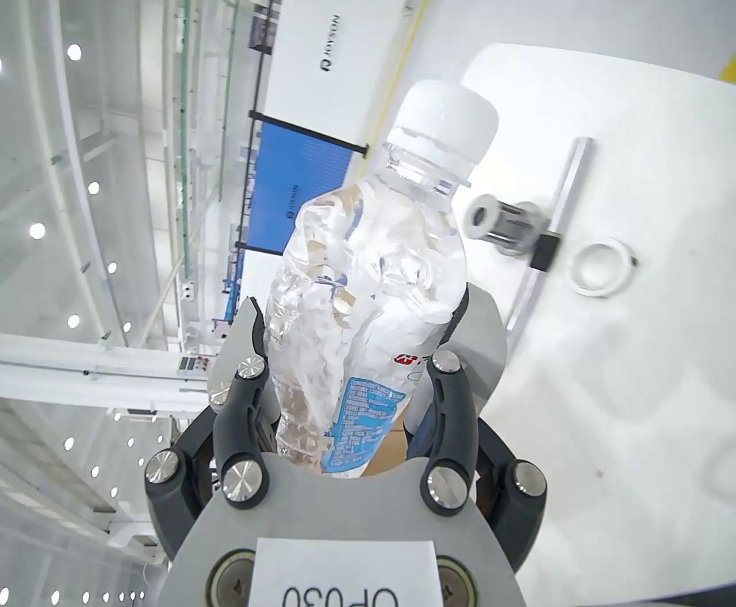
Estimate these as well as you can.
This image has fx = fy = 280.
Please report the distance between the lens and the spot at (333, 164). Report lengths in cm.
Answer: 292.6 centimetres
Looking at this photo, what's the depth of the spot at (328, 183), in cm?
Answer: 305.3 centimetres
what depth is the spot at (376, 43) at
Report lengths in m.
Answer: 2.266 metres
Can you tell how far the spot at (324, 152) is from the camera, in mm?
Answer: 2830 millimetres
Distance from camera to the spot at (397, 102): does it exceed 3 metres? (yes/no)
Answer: no
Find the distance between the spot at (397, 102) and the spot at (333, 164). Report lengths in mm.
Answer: 904 millimetres
